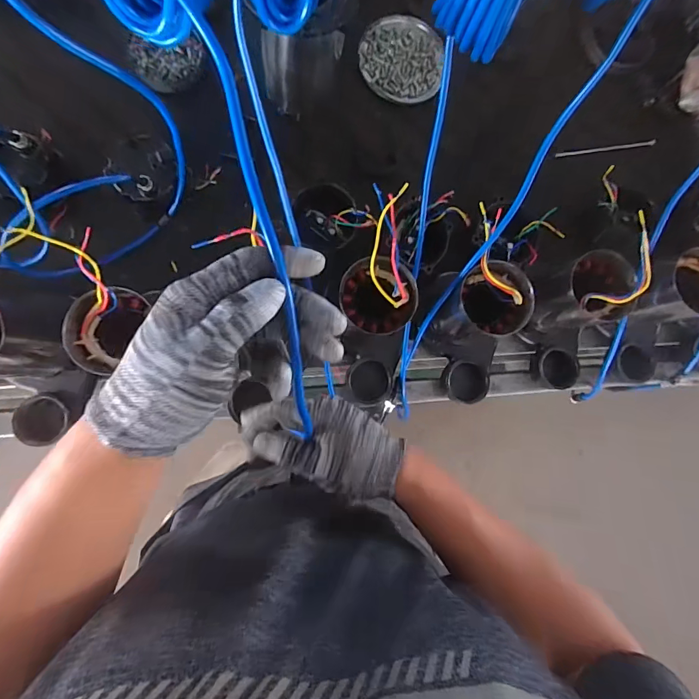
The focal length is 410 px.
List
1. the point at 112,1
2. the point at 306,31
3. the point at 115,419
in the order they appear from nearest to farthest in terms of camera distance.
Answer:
the point at 115,419
the point at 112,1
the point at 306,31

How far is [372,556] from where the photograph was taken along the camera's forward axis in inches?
13.07

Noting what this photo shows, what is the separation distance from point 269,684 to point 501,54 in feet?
2.910

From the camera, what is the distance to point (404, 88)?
2.171ft

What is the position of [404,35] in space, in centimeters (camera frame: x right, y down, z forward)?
(9.2, -52.5, 66.2)

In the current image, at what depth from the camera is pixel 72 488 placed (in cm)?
25.5

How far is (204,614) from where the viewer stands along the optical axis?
0.824 feet

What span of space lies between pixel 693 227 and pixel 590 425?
1.066 metres

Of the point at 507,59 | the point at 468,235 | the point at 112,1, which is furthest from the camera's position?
the point at 507,59

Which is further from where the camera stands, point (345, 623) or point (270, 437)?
point (270, 437)

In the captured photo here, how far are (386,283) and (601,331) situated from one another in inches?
15.88

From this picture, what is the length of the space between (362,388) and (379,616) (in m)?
0.363

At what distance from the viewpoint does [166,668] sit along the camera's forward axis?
0.216 metres

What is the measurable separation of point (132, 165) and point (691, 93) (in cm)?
88.7

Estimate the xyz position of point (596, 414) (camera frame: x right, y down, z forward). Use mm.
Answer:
(917, 238, 1497)

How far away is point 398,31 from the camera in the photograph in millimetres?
660

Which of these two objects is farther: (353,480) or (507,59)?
(507,59)

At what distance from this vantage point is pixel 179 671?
8.45 inches

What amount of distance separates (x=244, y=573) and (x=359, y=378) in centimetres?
35.0

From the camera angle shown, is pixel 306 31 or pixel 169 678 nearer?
pixel 169 678

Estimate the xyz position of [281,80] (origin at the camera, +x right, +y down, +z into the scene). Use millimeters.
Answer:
(-99, -396, 596)

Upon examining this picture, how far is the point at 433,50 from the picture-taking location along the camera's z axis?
2.186ft

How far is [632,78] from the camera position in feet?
2.302
